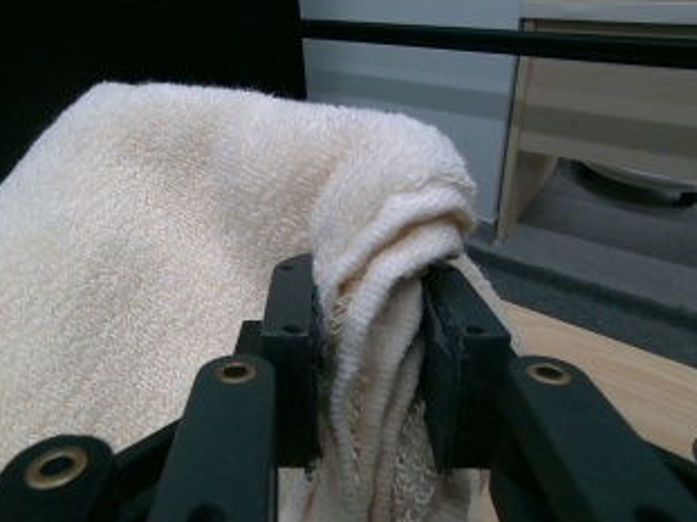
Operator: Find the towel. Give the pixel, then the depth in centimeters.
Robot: (124, 299), 12.4 cm
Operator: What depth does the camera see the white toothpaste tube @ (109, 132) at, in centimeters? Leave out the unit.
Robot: No white toothpaste tube visible
